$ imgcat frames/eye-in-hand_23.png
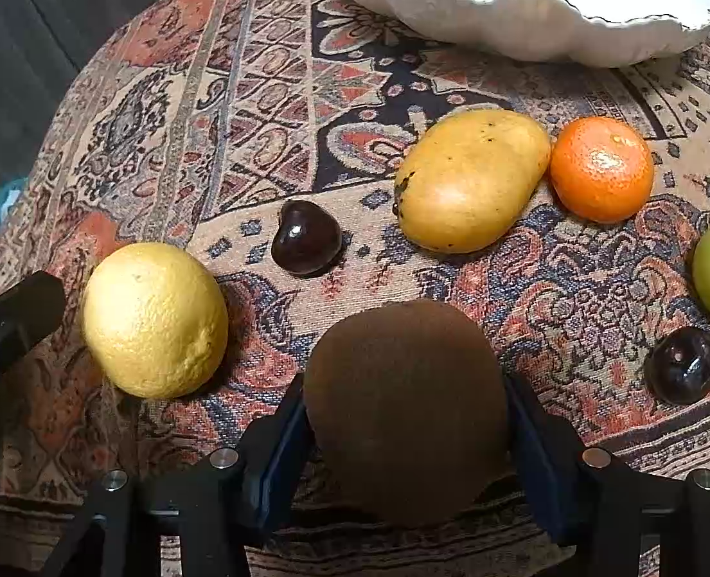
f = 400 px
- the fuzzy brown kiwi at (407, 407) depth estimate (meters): 0.088
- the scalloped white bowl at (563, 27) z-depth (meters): 0.126
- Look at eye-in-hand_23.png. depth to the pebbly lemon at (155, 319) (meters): 0.112
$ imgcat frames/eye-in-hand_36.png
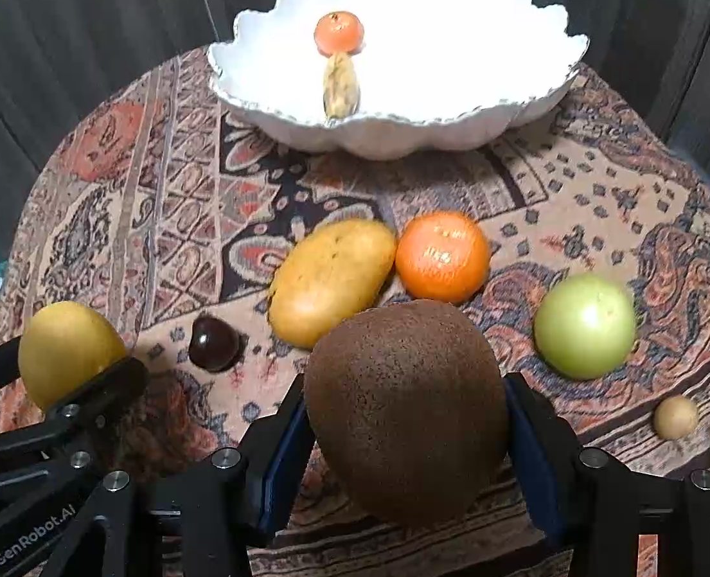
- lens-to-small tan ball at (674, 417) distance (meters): 0.129
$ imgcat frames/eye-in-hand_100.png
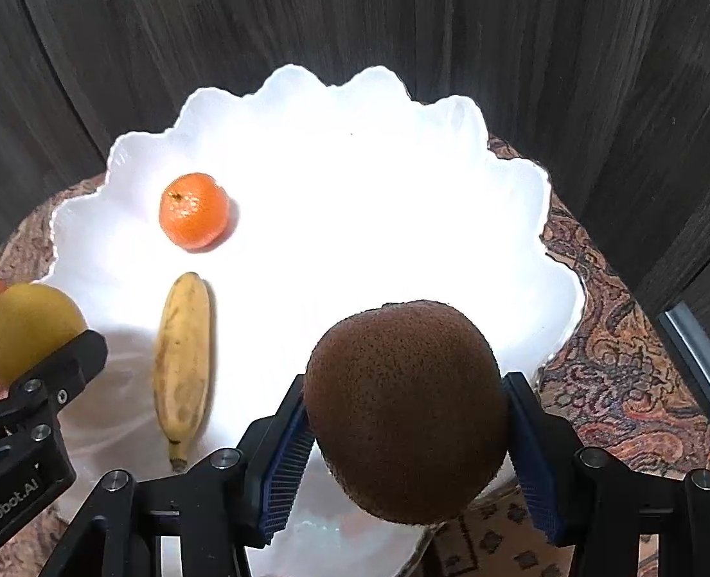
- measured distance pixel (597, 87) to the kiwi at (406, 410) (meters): 0.277
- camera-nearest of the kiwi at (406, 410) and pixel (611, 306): kiwi at (406, 410)
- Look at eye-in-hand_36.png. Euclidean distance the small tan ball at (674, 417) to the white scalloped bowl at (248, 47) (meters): 0.386
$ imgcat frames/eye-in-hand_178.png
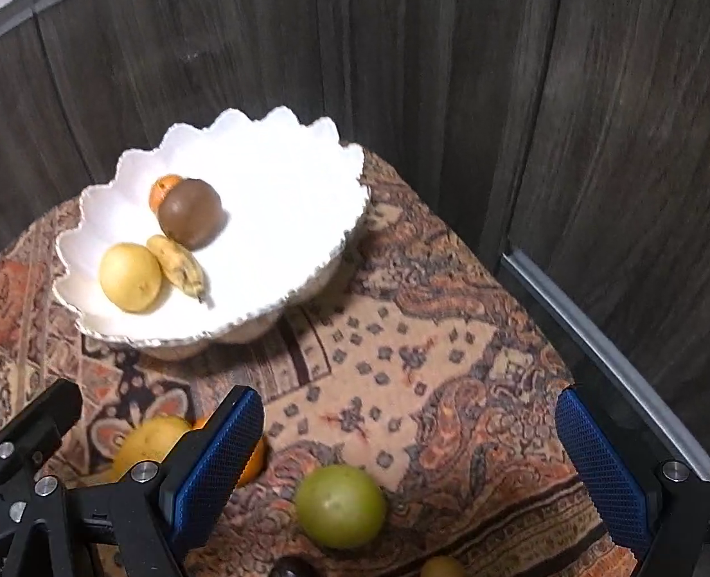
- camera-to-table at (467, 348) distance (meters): 0.265
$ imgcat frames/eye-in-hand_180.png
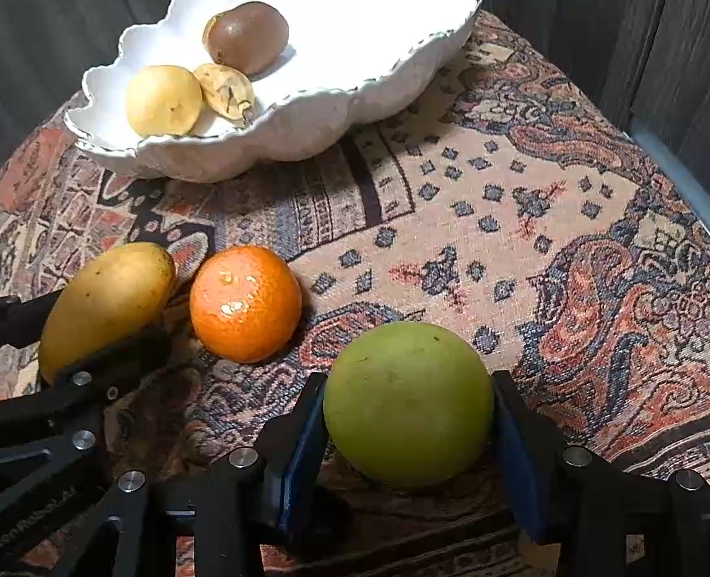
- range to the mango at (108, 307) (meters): 0.131
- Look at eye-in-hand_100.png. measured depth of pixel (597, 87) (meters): 0.225
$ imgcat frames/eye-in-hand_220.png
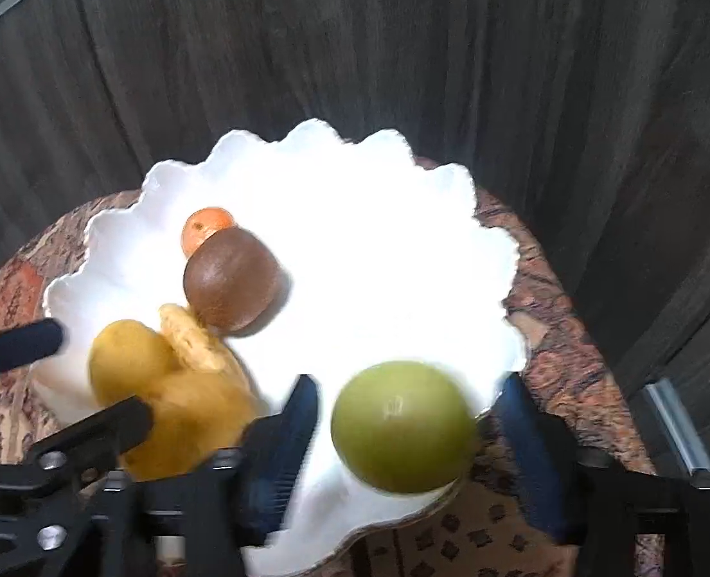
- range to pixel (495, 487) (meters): 0.172
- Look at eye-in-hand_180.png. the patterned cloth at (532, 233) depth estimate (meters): 0.163
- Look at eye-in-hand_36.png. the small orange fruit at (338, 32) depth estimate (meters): 0.301
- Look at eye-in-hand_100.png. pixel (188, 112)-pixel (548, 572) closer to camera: pixel (548, 572)
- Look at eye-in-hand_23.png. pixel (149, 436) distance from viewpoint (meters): 0.139
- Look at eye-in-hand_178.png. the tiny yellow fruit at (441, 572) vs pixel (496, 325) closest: tiny yellow fruit at (441, 572)
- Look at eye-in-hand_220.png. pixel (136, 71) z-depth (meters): 0.343
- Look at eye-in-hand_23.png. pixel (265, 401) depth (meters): 0.139
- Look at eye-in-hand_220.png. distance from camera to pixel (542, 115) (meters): 0.312
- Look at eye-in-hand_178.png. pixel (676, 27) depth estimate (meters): 0.135
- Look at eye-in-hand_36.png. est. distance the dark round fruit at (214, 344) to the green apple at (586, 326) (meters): 0.168
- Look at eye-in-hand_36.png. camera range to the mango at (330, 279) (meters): 0.176
